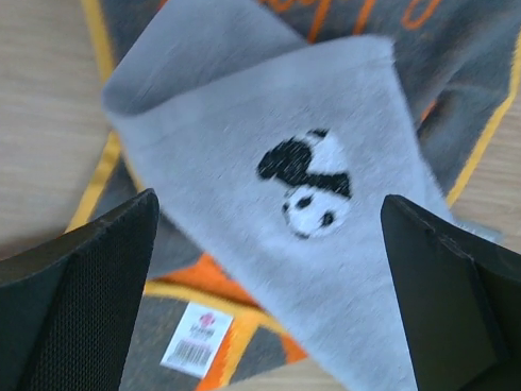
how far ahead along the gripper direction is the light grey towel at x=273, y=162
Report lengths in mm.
54 millimeters
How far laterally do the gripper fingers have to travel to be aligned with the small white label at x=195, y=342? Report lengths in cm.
left 5.4 centimeters
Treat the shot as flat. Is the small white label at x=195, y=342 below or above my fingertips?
below
